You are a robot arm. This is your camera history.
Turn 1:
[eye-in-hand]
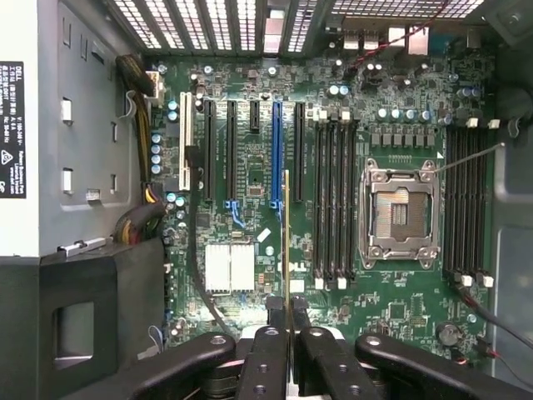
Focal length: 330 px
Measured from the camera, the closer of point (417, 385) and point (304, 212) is point (417, 385).
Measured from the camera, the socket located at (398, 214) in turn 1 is 12.0 inches away.
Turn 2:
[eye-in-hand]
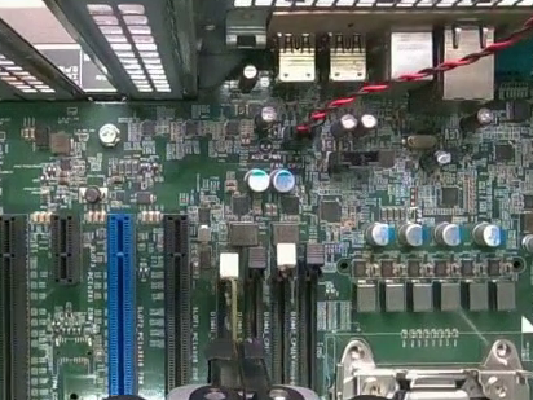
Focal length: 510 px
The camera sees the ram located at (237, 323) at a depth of 7.4 inches.
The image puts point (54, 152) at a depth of 7.2 inches.
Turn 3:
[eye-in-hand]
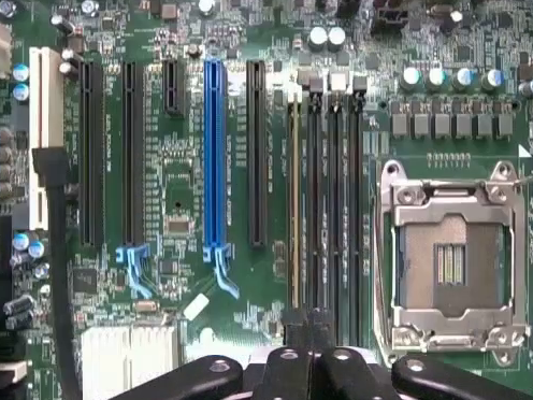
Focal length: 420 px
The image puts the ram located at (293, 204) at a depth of 8.2 inches.
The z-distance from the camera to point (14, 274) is 8.6 inches.
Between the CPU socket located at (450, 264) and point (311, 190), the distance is 3.1 inches.
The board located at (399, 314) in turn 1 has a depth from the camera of 12.2 inches.
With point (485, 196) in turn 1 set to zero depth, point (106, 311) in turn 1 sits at -4.9 inches.
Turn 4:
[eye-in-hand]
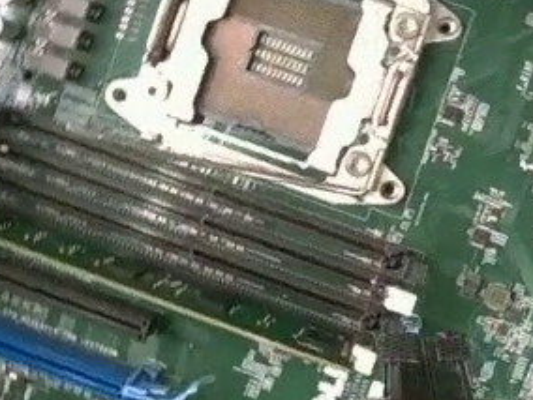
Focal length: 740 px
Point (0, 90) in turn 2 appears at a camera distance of 6.6 inches.
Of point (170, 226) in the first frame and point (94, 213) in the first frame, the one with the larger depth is point (170, 226) in the first frame.
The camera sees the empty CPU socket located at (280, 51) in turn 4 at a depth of 9.4 inches.
